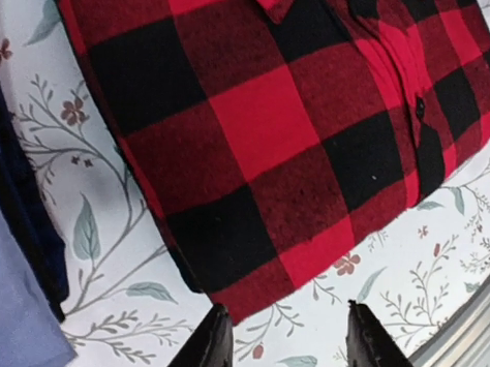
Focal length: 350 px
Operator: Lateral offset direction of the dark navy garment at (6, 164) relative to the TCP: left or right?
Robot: Left
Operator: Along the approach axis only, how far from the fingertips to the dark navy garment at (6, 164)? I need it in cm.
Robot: 3.7cm
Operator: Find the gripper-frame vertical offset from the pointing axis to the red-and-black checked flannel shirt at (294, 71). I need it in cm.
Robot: Up 4.9cm
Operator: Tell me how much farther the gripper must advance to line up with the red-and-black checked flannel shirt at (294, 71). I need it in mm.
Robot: 86mm
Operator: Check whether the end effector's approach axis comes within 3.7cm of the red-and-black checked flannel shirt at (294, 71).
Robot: No
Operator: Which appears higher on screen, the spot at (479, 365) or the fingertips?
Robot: The fingertips
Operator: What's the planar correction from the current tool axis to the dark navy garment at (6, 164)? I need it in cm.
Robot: Left 12.0cm and up 2.8cm
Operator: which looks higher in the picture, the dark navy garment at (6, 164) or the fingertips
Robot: The dark navy garment at (6, 164)
